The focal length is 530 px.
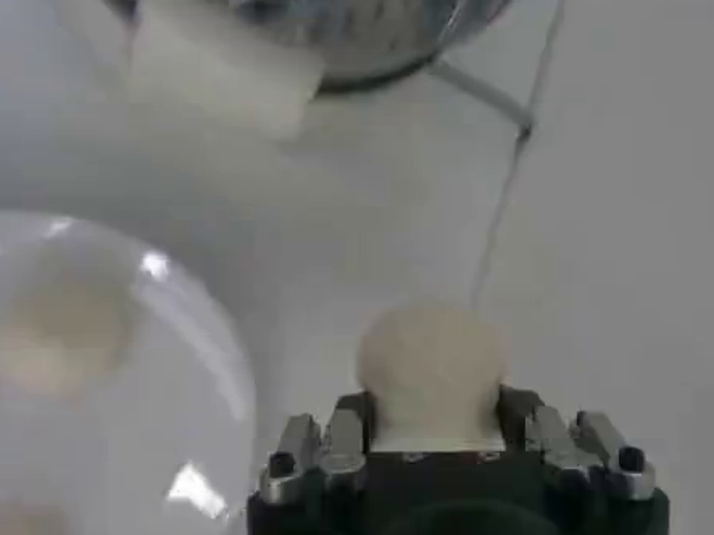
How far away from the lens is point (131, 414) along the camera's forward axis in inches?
16.13

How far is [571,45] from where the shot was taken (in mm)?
580

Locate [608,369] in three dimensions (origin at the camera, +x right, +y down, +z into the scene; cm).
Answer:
(30.0, 12.2, 59.6)

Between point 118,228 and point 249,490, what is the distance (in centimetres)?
23.1

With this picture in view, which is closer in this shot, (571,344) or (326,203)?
(326,203)

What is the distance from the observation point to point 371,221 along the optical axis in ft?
1.609

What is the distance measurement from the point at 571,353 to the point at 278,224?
35.8 cm

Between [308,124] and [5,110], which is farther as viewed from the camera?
[308,124]

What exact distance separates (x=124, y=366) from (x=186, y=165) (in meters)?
0.161

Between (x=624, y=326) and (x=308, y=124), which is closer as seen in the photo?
(x=308, y=124)

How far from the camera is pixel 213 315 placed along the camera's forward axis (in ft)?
1.342

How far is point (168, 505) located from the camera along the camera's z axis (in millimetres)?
419

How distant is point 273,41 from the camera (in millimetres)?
256

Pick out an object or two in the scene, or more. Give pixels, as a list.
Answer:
- pale bun [431, 361]

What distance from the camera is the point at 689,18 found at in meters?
0.656

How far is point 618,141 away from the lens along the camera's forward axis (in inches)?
23.90

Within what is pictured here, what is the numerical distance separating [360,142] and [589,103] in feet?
0.977

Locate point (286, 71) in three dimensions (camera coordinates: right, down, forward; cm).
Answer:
(-3.4, -9.5, 26.1)
